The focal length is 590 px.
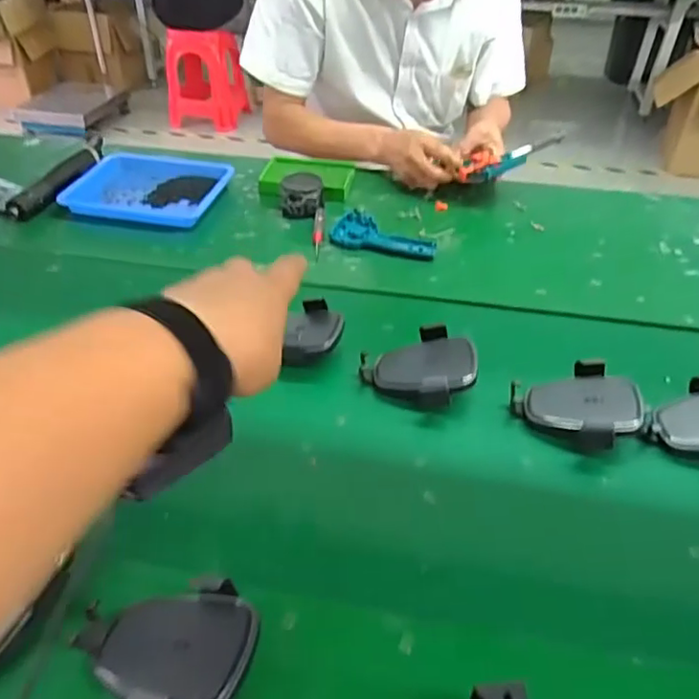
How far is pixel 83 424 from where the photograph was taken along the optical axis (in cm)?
23.7

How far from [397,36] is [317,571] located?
90.8cm

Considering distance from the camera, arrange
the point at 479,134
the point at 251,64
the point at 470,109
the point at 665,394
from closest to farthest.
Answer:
the point at 665,394 → the point at 479,134 → the point at 251,64 → the point at 470,109

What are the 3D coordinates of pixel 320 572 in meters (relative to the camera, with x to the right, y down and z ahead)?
(-0.023, 0.173, 0.459)

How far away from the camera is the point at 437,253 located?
0.799 m

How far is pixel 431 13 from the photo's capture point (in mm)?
1001

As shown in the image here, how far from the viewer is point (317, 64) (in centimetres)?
101.1

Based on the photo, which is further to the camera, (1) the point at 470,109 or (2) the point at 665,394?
(1) the point at 470,109

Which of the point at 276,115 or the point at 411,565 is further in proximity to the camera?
the point at 276,115

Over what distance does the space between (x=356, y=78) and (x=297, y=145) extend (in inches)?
7.14

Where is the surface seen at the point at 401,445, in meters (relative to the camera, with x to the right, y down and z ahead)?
(0.049, 0.091, 0.554)

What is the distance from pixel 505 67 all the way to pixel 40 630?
1.137 metres

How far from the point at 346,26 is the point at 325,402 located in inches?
28.52

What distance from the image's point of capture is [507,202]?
93.2cm

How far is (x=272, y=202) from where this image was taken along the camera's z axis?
90.4 centimetres

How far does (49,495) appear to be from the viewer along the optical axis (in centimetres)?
22.6

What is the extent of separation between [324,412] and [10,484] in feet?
1.221

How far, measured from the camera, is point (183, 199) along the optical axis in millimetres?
902

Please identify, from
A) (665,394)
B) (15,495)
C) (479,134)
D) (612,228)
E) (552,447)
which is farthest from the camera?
(479,134)

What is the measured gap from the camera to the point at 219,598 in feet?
1.297

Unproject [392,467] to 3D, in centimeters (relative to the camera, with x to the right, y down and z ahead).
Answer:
(3.9, 10.7, 53.3)

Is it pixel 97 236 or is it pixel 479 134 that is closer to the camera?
pixel 97 236

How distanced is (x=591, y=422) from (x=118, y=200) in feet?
2.443
